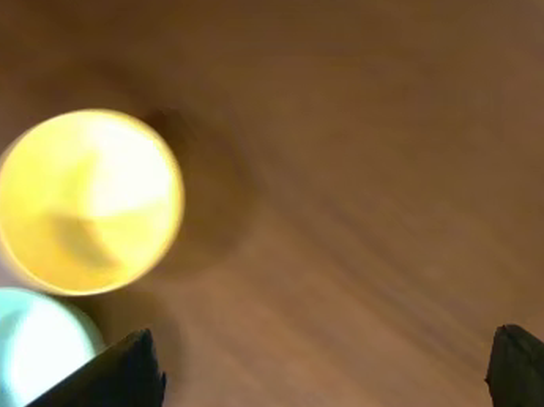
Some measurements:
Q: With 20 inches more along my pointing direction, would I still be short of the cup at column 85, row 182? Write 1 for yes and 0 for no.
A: 0
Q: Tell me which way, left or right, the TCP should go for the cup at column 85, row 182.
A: Left
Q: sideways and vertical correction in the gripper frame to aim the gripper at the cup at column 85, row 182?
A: Left by 7.1 inches; down by 3.9 inches
